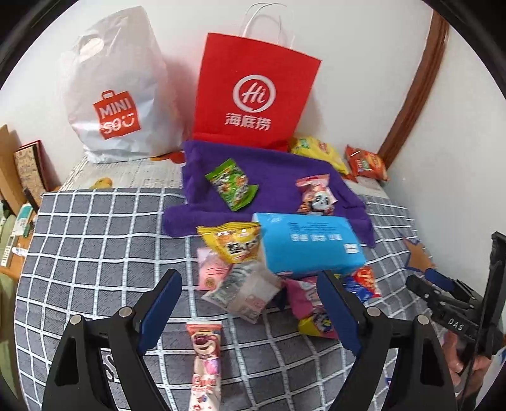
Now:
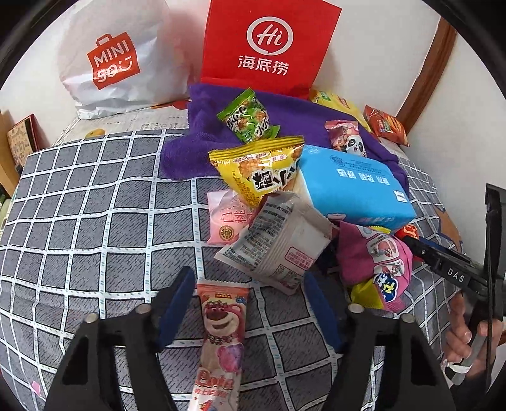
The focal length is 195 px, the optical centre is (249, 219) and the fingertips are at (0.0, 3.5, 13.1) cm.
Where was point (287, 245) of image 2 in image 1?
[247, 293]
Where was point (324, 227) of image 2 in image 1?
[274, 281]
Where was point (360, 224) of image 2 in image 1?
[306, 277]
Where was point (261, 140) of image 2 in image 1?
[236, 213]
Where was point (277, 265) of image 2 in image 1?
[241, 305]
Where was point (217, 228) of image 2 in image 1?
[203, 279]
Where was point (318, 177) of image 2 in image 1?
[274, 244]
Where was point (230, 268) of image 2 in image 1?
[212, 304]
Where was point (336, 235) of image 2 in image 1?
[284, 286]
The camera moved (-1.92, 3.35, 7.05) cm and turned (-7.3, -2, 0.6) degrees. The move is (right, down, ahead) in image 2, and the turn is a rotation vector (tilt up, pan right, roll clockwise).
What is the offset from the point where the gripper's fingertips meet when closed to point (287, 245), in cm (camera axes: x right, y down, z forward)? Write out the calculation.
Match in image 1: (247, 293)
Lens distortion: small
Corrected for the turn = (247, 293) rotated by (7.3, 2, -0.6) degrees = (254, 266)
Parallax in x = 254 - 287 = -33 px
Pixels from centre = 254 - 249 = 5 px
Depth = (focal length * move right - pixels from centre * move ahead) / parallax = (195 * (-1.92) - 5 * 7.05) / (-33) = (-374.4 - 35.25) / (-33) = -409.65 / (-33) = 12.4 cm
Right of the camera = (x - centre x) * depth / focal length = (287 - 249) * 12.4 / 195 = 2.4 cm
Down from the camera = (y - centre y) * depth / focal length = (245 - 219) * 12.4 / 195 = 1.7 cm
From the fingertips = (right, down, depth) - fingertips = (2.4, 1.7, 12.4) - (0.0, 3.5, 13.1) = (2.4, -1.8, -0.7) cm
Between the fingers? no
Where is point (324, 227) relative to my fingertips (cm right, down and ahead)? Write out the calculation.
Match in image 1: (274, 281)
Lens distortion: small
Corrected for the turn = (274, 281) rotated by (7.3, 2, -0.6) degrees = (281, 255)
Parallax in x = 281 - 324 = -43 px
Pixels from centre = 281 - 249 = 32 px
Depth = (focal length * move right - pixels from centre * move ahead) / parallax = (195 * (-1.92) - 32 * 7.05) / (-43) = (-374.4 - 225.6) / (-43) = -600 / (-43) = 14.0 cm
Right of the camera: about 5.7 cm
Down from the camera: about 0.6 cm
From the fingertips = (right, down, depth) - fingertips = (5.7, 0.6, 14.0) - (0.0, 3.5, 13.1) = (5.7, -2.9, 0.9) cm
Between the fingers? no
